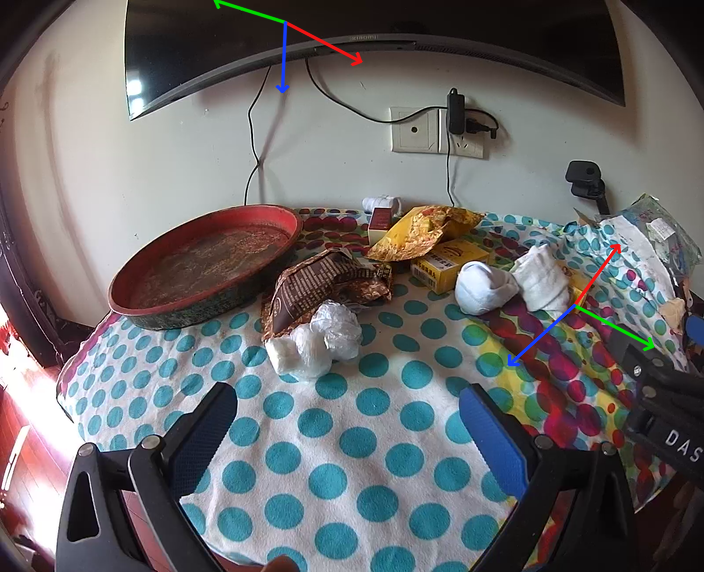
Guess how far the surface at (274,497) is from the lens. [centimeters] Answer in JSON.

{"value_cm": 13.4}

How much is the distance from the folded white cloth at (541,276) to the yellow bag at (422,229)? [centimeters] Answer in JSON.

{"value_cm": 14.4}

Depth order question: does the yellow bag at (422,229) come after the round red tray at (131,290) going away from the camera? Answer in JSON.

{"value": false}

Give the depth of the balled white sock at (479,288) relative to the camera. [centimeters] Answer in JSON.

{"value_cm": 22.7}

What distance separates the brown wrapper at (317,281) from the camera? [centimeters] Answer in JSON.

{"value_cm": 22.5}

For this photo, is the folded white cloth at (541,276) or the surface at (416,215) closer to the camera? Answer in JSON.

{"value": "folded white cloth at (541,276)"}

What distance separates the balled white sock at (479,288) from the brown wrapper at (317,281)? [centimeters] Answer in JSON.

{"value_cm": 14.5}

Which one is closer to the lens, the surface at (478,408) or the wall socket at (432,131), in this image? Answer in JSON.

{"value": "surface at (478,408)"}

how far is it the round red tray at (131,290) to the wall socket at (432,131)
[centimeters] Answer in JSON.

{"value_cm": 57.8}

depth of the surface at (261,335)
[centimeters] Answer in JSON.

{"value_cm": 25.2}

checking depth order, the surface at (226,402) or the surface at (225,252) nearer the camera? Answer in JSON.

{"value": "surface at (226,402)"}

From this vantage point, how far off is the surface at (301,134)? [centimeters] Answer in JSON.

{"value_cm": 43.1}

